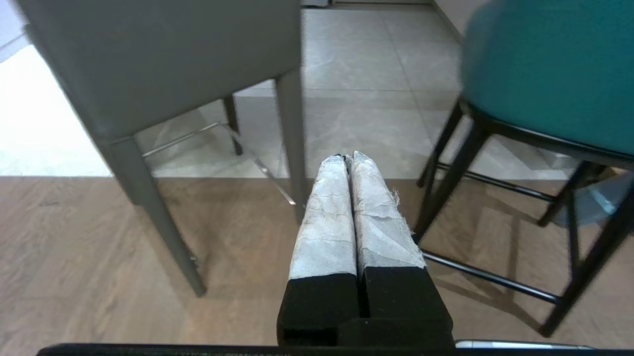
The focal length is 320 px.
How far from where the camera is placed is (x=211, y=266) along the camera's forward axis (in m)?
0.900

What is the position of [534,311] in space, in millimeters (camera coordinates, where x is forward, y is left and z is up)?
(822, -561, -335)

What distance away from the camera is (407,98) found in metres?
1.501

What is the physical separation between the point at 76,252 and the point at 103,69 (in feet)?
2.453

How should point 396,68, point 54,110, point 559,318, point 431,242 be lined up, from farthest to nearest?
point 396,68, point 54,110, point 431,242, point 559,318

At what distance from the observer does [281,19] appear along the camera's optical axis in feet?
1.732

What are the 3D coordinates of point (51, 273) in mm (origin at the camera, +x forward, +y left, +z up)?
(874, 732, -251)

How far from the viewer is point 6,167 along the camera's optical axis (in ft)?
3.752

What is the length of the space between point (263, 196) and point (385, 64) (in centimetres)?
108.6

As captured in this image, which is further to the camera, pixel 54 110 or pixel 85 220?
pixel 54 110

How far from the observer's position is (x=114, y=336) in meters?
0.765

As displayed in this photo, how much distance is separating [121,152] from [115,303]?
0.540 meters

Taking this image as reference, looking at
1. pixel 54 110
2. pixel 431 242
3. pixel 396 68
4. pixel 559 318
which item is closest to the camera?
pixel 559 318

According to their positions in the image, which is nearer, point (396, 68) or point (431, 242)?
point (431, 242)

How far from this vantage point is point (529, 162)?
120.1cm

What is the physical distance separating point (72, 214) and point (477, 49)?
118.7 centimetres

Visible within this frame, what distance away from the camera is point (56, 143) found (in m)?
1.236

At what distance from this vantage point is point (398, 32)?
6.574 ft

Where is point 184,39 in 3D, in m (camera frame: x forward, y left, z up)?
(0.449, 0.188, 0.201)

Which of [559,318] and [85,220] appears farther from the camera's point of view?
[85,220]

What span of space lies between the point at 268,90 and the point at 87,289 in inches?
41.94

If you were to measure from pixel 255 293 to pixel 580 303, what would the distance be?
85.9 centimetres

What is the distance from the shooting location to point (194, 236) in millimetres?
964
